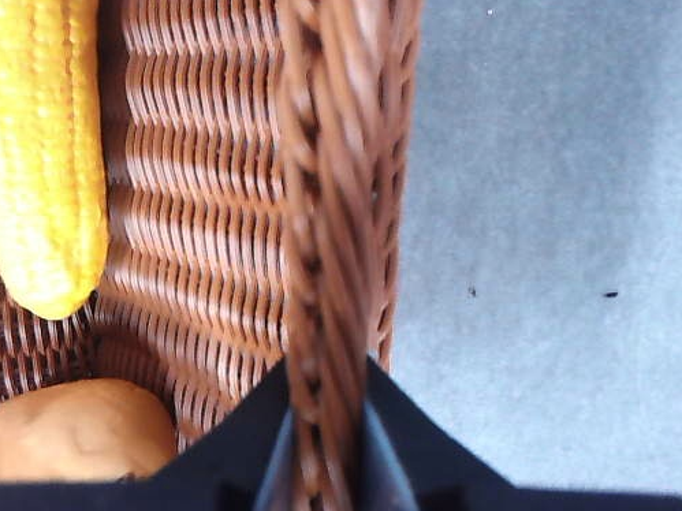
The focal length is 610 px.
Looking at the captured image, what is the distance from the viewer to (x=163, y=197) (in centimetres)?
19.2

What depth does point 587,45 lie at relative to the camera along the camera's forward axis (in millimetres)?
227

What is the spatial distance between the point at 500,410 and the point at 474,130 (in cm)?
11.9

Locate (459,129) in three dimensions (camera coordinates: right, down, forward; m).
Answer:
(0.048, -0.051, 0.248)

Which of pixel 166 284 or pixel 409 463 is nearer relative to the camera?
pixel 409 463

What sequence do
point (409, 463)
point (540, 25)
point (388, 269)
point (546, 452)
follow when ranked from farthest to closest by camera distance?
point (546, 452) → point (540, 25) → point (388, 269) → point (409, 463)

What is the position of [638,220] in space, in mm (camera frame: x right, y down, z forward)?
(112, -13, 233)

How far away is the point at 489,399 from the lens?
10.49 inches

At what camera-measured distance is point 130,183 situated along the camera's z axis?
202 mm

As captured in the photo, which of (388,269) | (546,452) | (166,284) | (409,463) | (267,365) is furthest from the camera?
(546,452)

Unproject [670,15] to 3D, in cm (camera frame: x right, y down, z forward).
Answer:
(11.5, -8.4, 21.7)

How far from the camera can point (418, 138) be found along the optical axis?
254 mm

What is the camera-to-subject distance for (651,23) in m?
0.219

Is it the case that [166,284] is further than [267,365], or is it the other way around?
[166,284]

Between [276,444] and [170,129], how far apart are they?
123 millimetres

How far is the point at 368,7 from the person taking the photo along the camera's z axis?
89 mm

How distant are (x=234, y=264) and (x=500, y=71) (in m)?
0.133

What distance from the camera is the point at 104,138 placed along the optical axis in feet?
0.678

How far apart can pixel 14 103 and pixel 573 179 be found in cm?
19.4

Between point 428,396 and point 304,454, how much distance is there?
0.624 feet

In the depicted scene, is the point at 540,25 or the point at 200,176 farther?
the point at 540,25

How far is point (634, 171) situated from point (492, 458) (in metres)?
0.133

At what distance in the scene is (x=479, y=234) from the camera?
0.833 ft
